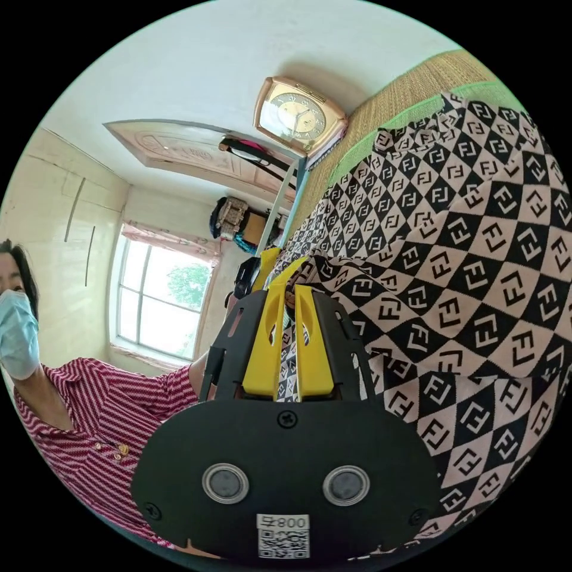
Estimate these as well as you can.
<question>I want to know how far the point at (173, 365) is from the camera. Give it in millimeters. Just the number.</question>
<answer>2880</answer>
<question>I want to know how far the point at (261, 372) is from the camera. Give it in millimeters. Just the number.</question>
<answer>66</answer>
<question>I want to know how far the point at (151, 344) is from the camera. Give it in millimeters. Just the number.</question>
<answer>2939</answer>
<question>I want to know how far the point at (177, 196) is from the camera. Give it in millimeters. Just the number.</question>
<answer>2555</answer>
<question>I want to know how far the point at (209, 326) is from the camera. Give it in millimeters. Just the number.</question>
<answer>3110</answer>
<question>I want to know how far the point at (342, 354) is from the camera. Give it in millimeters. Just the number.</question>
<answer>72</answer>
